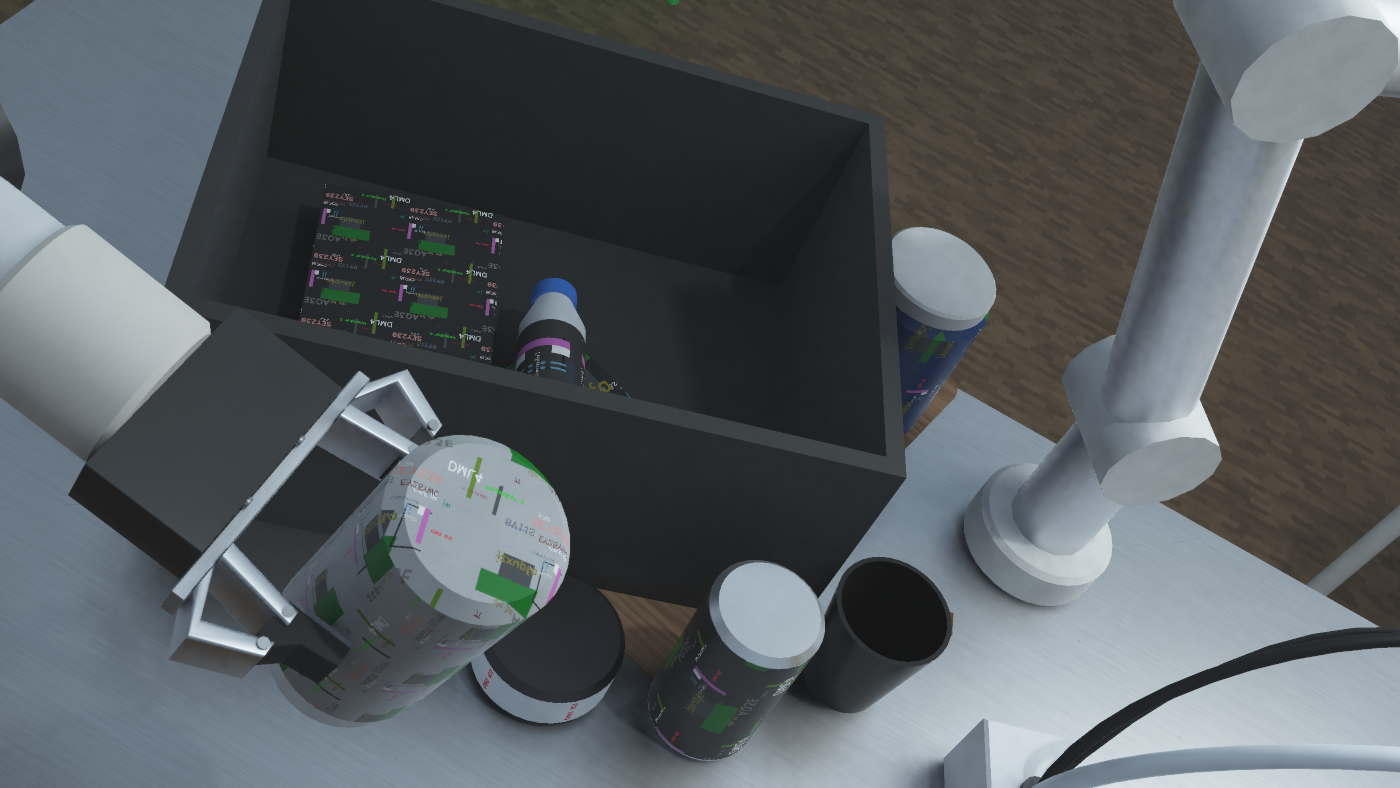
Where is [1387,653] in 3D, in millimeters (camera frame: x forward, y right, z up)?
(1141, 498, -188)

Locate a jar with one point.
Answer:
(428, 576)

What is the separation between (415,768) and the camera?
85.4 cm

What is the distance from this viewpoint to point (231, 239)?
96.1cm

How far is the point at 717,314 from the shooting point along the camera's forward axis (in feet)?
3.703

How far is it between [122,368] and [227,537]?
0.071m

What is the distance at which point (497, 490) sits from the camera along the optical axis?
56.0cm

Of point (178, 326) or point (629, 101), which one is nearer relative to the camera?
point (178, 326)

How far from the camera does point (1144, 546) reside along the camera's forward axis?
3.703 feet

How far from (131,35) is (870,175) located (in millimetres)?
536

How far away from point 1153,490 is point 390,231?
0.512 m

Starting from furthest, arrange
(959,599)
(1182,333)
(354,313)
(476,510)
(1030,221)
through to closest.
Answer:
(1030,221)
(959,599)
(354,313)
(1182,333)
(476,510)

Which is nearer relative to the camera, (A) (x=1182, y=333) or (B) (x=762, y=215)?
(A) (x=1182, y=333)

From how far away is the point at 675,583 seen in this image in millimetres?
952

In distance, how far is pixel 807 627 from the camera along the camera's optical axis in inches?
33.07

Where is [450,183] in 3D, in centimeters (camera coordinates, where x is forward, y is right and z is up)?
(109.7, -17.4, 14.7)

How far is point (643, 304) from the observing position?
111.2cm

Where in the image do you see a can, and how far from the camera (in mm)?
(556, 657), 881 mm

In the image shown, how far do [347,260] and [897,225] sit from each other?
5.353ft
